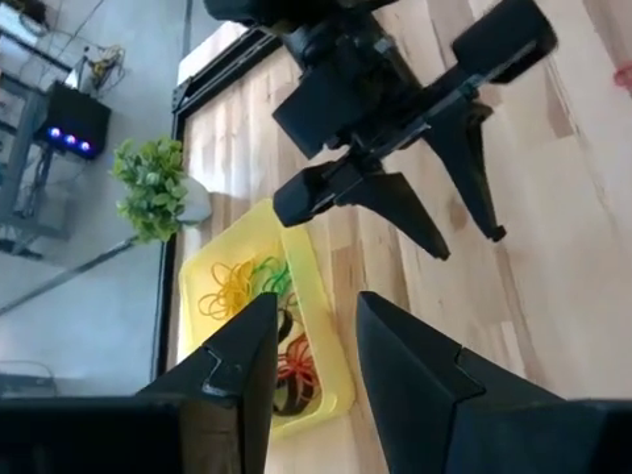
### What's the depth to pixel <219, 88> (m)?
I'd say 0.793 m.

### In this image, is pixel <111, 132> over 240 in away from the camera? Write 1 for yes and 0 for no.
0

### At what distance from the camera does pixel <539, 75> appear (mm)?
About 420 mm.

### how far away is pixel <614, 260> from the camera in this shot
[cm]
I'd say 33.8 cm.

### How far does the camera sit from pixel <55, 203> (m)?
It's about 3.567 m away.

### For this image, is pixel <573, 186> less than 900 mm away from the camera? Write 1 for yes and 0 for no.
1

